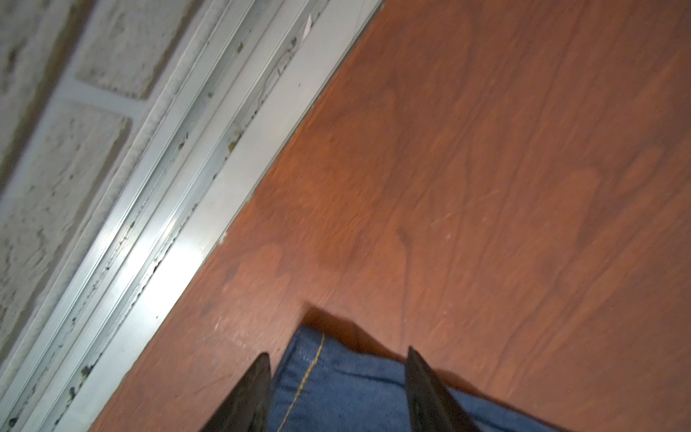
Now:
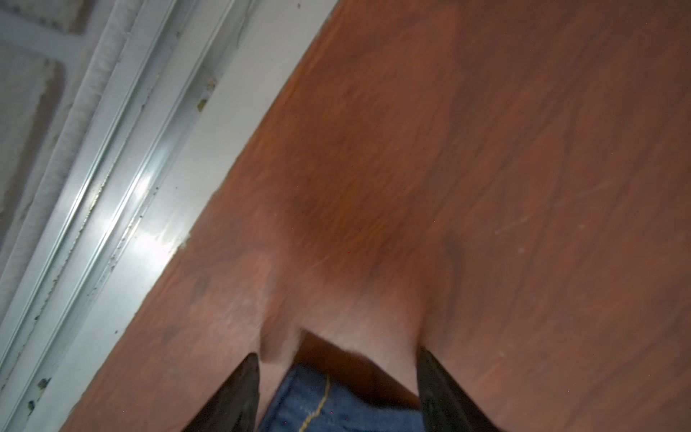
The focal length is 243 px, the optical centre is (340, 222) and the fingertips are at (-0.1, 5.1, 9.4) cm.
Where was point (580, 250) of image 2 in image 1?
[486, 235]
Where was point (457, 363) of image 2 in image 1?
[415, 320]
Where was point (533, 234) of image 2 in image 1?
[455, 225]
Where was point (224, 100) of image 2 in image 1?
[252, 144]
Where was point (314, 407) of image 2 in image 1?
[313, 355]
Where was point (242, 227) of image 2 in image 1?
[263, 227]
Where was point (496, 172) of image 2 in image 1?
[426, 186]
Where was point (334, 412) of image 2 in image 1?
[327, 358]
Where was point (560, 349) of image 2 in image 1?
[484, 306]
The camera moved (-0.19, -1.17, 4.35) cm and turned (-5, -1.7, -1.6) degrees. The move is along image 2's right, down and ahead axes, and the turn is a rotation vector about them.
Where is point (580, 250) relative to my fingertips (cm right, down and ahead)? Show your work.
Same point in image 1: (486, 235)
Lens distortion: small
Without the rotation = (486, 235) rotated by (5, 1.7, 1.6) degrees = (496, 218)
Disparity in x = 496 − 580 = -84 px
Pixels from centre = 496 − 340 = 156 px
Depth = (focal length × move right − pixels from centre × move ahead) / disparity = (243 × (-0.19) − 156 × 4.35) / (-84) = (-46.17 − 678.6) / (-84) = -724.77 / (-84) = 8.6 cm
Right of the camera = (x − centre x) × depth / focal length = (580 − 340) × 8.6 / 243 = 8.5 cm
Down from the camera = (y − centre y) × depth / focal length = (250 − 222) × 8.6 / 243 = 1.0 cm
From the fingertips = (right, down, depth) − fingertips = (8.5, 1.0, 8.6) − (-0.1, 5.1, 9.4) = (8.6, -4.1, -0.8) cm
Would closing now pinch that exact spot? no
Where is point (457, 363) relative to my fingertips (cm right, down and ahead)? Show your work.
Same point in image 1: (415, 320)
Lens distortion: small
Without the rotation = (415, 320) rotated by (5, 1.7, 1.6) degrees = (418, 299)
Disparity in y = 299 − 363 = -64 px
Pixels from centre = 299 − 222 = 77 px
Depth = (focal length × move down − pixels from centre × move ahead) / disparity = (243 × (-1.17) − 77 × 4.35) / (-64) = (-284.31 − 334.95) / (-64) = -619.26 / (-64) = 9.7 cm
Right of the camera ≈ 4.7 cm
Down from the camera ≈ 5.3 cm
From the fingertips = (right, down, depth) − fingertips = (4.7, 5.3, 9.7) − (-0.1, 5.1, 9.4) = (4.8, 0.2, 0.3) cm
Would closing now pinch that exact spot? maybe
